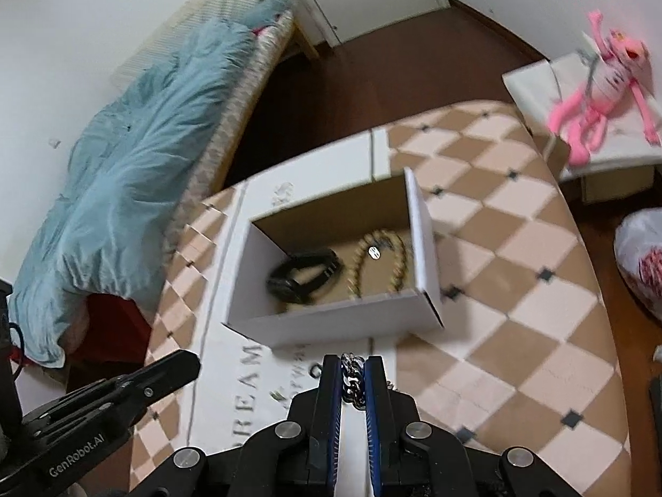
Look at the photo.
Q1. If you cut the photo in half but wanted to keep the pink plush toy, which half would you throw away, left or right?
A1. left

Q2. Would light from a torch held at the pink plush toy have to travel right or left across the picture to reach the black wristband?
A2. left

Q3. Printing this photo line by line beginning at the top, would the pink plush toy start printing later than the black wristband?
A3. no

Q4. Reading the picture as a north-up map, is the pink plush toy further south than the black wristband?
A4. no

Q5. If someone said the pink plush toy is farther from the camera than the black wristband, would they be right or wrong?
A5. right

